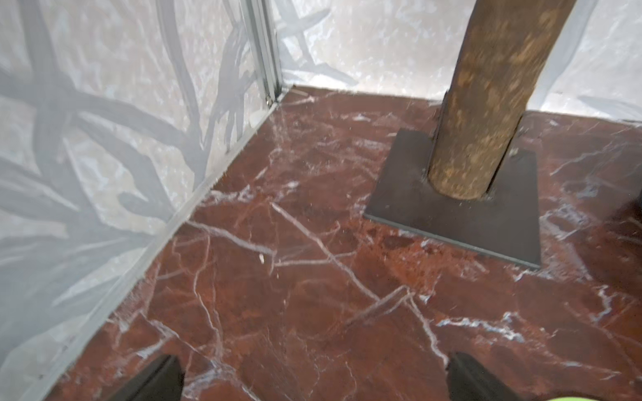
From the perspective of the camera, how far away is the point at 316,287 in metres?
0.22

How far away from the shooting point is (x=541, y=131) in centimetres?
33.3

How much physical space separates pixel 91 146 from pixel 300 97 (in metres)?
0.27

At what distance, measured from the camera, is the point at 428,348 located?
190 millimetres

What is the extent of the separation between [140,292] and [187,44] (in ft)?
0.87

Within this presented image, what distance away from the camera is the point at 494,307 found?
0.21m

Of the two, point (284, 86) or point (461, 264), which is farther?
point (284, 86)

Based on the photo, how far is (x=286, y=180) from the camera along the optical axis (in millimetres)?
309

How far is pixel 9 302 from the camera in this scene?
0.688 feet

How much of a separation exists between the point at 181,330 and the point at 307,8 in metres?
0.41

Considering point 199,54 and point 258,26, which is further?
point 258,26

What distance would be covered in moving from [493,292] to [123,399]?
0.23m

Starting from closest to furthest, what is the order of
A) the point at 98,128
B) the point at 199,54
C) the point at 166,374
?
1. the point at 166,374
2. the point at 98,128
3. the point at 199,54

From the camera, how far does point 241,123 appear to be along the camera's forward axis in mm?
448

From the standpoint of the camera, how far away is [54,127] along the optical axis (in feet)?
0.72

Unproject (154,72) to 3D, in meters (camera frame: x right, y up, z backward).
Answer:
(-0.179, 0.128, -0.294)

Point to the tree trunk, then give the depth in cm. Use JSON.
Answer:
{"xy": [486, 94], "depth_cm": 20.0}

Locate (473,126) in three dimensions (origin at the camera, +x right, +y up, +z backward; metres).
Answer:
(0.116, 0.053, -0.219)
